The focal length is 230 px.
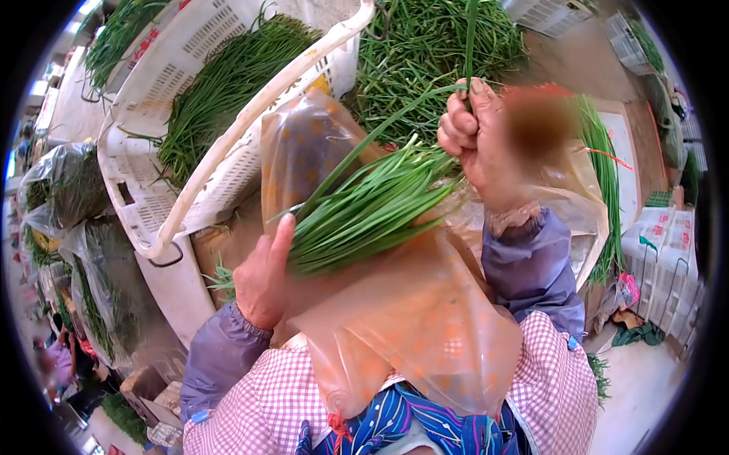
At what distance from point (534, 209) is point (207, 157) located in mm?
438

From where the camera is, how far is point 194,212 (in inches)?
16.20

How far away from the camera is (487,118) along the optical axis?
0.573ft

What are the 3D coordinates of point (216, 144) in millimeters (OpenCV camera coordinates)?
(-220, -133, 296)

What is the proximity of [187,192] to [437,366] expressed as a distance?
41.7 centimetres

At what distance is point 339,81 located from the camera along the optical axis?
48.0 centimetres

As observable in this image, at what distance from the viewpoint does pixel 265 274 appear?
0.242 meters

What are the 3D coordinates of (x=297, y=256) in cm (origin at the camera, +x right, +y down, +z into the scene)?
(-6.6, 2.9, 25.0)

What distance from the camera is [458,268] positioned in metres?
0.200

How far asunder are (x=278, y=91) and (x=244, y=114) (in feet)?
0.204

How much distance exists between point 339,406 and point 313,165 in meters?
0.237

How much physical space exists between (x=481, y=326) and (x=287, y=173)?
0.245 meters

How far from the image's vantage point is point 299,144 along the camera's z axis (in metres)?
0.235

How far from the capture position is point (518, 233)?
20.9 centimetres

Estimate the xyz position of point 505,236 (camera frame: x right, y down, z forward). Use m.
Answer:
(0.164, 0.007, 0.221)

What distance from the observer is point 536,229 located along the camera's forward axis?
199 mm

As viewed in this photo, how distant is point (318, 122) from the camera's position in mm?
231
